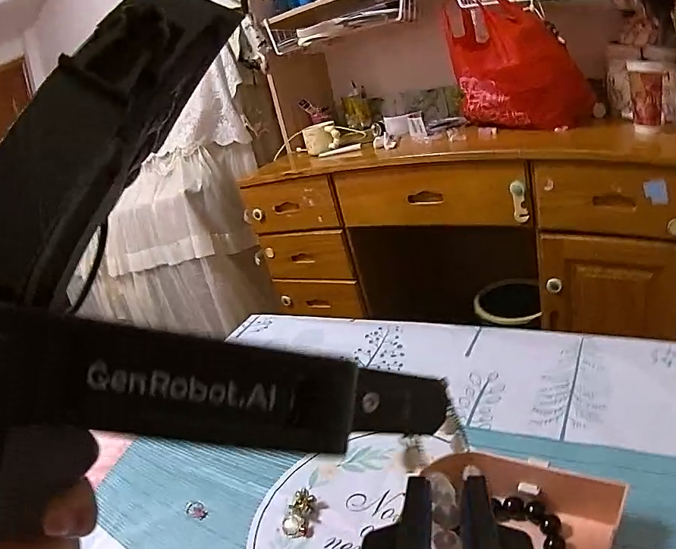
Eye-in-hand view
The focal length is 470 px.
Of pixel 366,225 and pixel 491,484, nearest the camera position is pixel 491,484.
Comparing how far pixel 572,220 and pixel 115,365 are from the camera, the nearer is pixel 115,365.
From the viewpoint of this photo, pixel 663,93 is 79.8 cm away.
